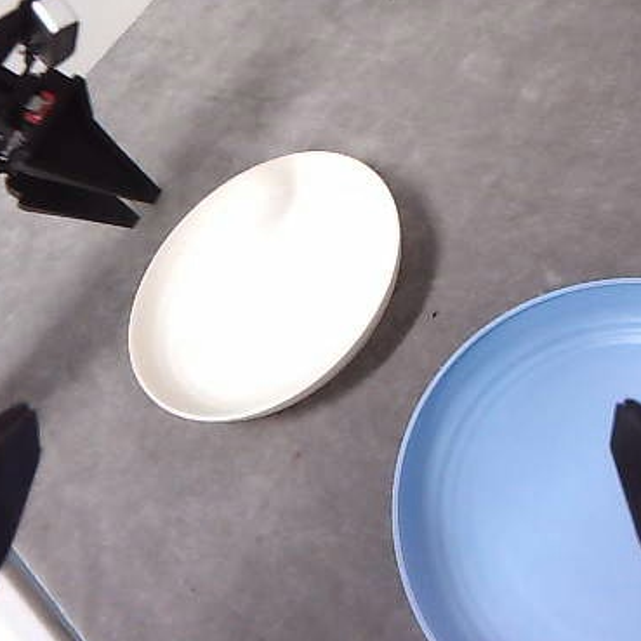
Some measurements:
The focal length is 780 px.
Between the blue plate seen at column 522, row 561 and the white plate seen at column 266, row 289, the greater distance from the camera belongs to the white plate.
The white plate seen at column 266, row 289 has a width of 7.6 in.
From the white plate seen at column 266, row 289 to the blue plate seen at column 522, row 561 it is 9.2 in.
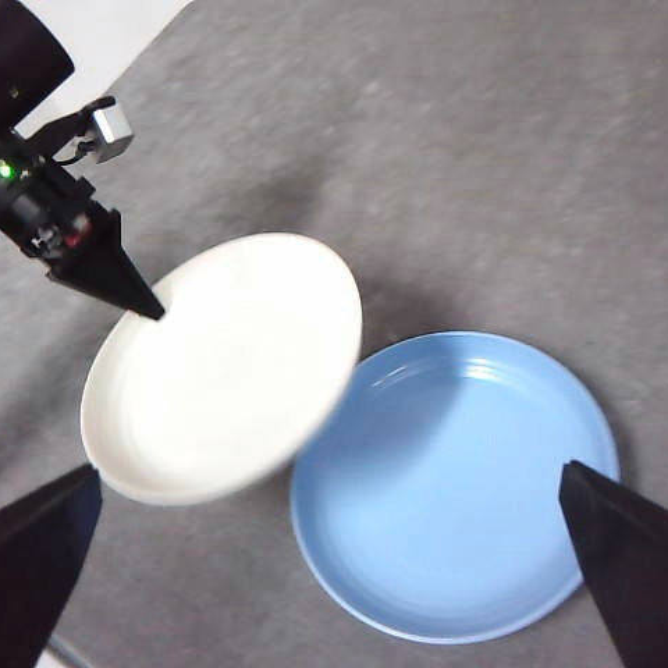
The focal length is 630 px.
From the white plate seen at column 202, row 397 to the blue plate seen at column 432, row 529 it is 6.5 in.
